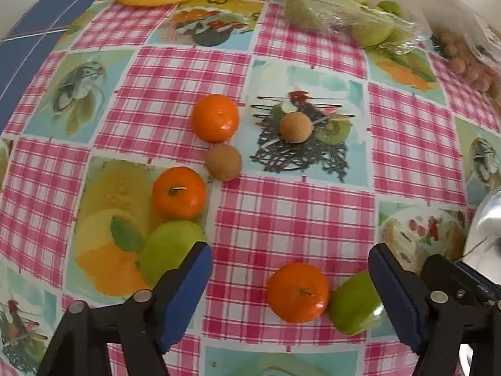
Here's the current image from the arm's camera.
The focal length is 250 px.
[request] If the small brown fruit at (x=223, y=161) tows the green apple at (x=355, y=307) behind it, which way is the pair heading in the image, left or right?
[reply] left
[request] Shifting the small brown fruit at (x=223, y=161) which way, right or left in the camera view, would widen the horizontal gap between it and the green apple?
[reply] left
[request] Reading the picture downward from its upper edge, which comes last, the small brown fruit at (x=223, y=161) or the green apple?
[reply] the green apple
